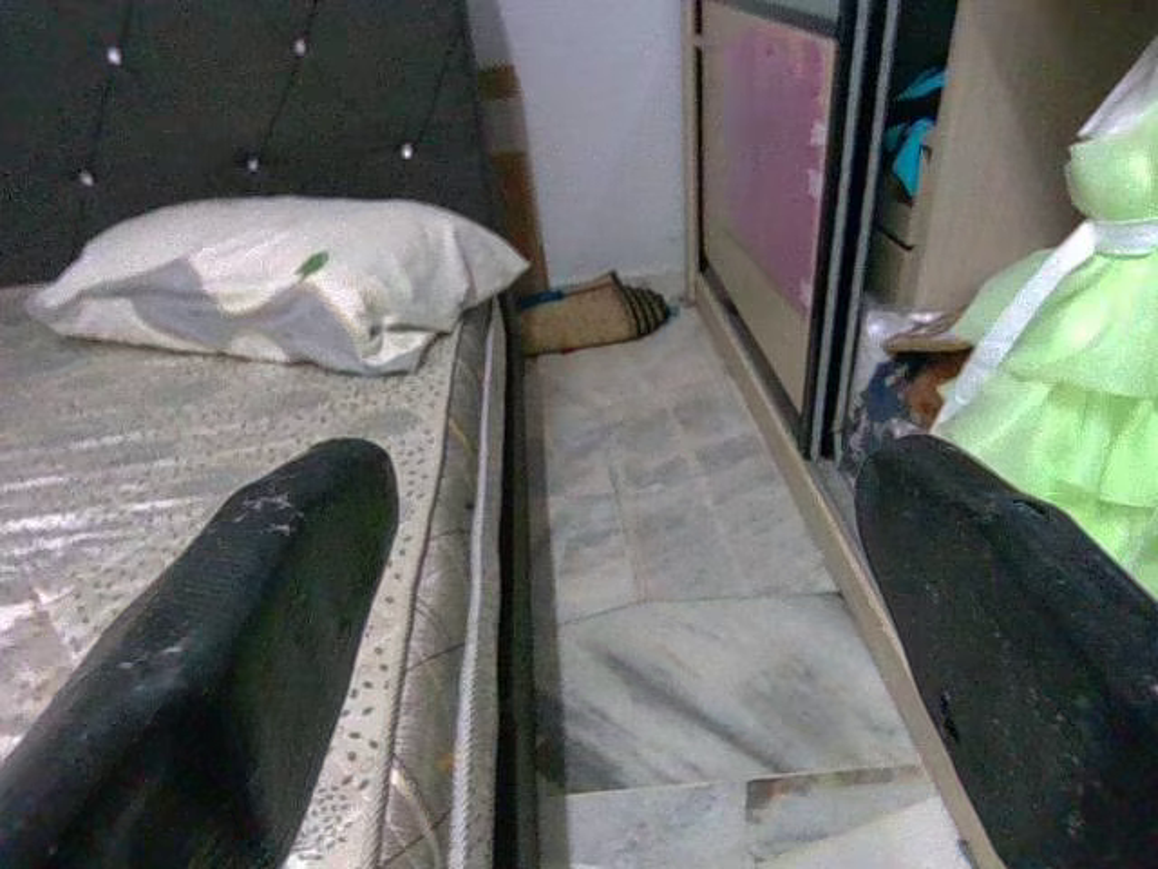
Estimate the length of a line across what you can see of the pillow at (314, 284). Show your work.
Physical size ≈ 61.5 cm
Endpoints: (61, 276), (499, 291)
Apparent size = √((499 - 61)² + (291 - 276)²) = 438 px
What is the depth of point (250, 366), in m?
0.99
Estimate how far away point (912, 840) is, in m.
0.79
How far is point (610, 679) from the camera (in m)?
0.99
